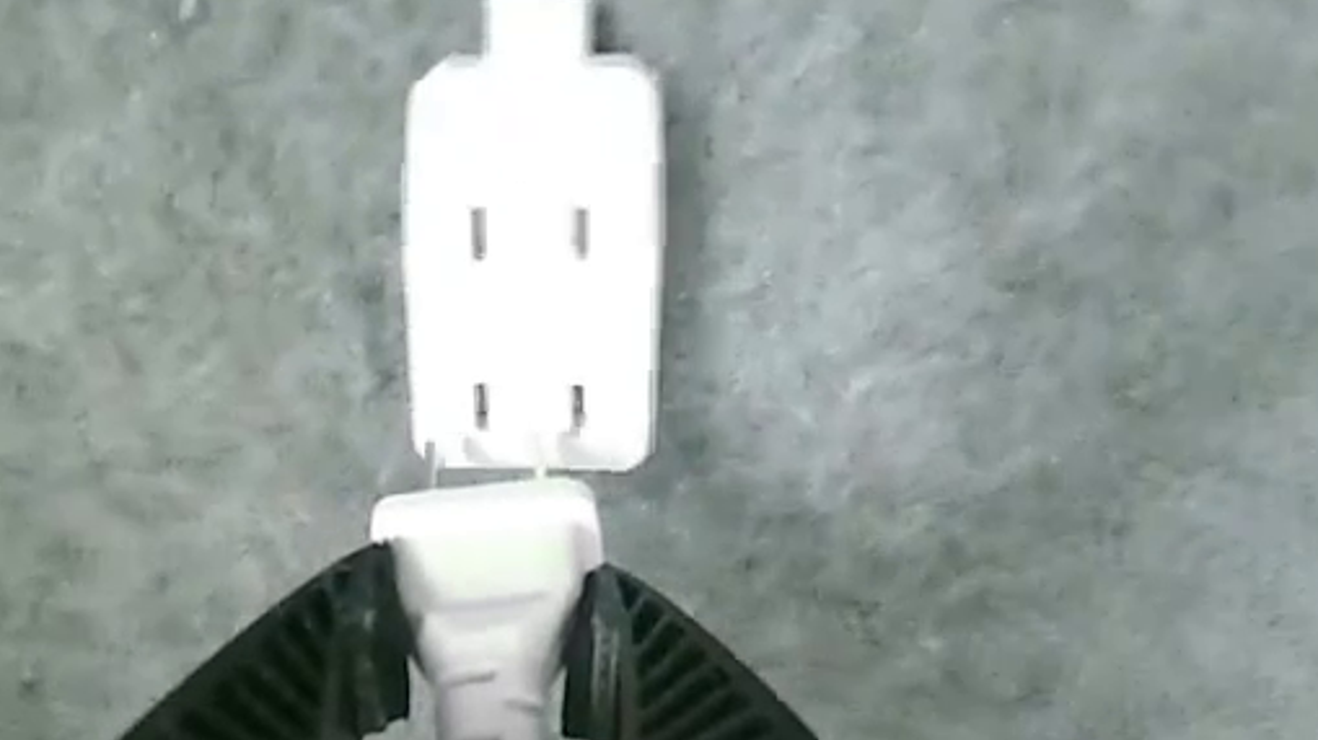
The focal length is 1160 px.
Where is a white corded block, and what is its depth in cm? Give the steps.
Pixel: (532, 177)
Endpoints: (405, 231), (661, 231)
Apparent size = 661 - 405 = 256 px
Real size ≈ 3.0 cm
Distance from the camera = focal length * real size / apparent size = 1160 * 3.0 / 256 = 13.6 cm
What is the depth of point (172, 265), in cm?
16.1
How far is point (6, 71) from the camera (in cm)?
15.0
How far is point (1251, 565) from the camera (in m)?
0.175
